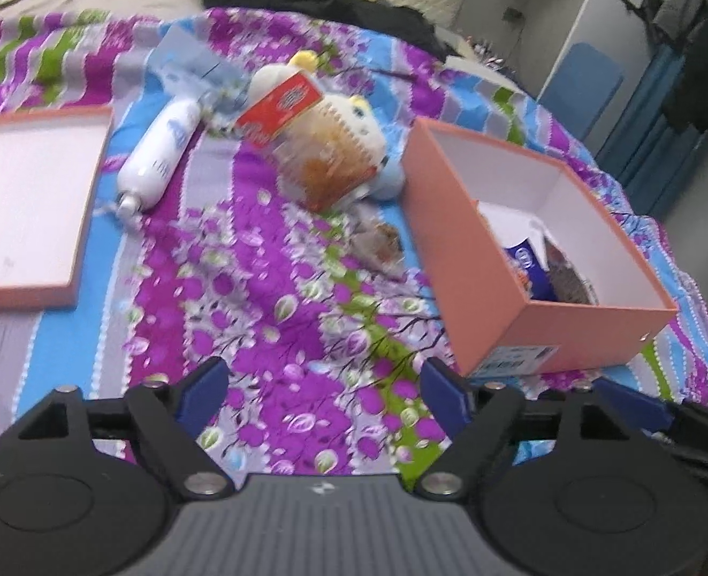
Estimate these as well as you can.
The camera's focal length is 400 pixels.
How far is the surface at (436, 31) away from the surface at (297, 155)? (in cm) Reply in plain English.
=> The estimated distance from the surface at (297, 155) to the surface at (436, 31) is 150.4 cm.
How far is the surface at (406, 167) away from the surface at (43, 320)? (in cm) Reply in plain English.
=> The estimated distance from the surface at (43, 320) to the surface at (406, 167) is 48.4 cm.
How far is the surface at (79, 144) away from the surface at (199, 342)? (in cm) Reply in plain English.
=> The estimated distance from the surface at (199, 342) to the surface at (79, 144) is 36.2 cm.
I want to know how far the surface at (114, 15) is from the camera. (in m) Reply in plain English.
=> From the viewpoint of this photo, the surface at (114, 15) is 0.549 m away.
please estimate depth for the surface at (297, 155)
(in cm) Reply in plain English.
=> The camera sees the surface at (297, 155) at a depth of 45.5 cm.
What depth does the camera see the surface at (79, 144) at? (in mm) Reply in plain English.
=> Along the camera's viewing axis, the surface at (79, 144) is 431 mm out.
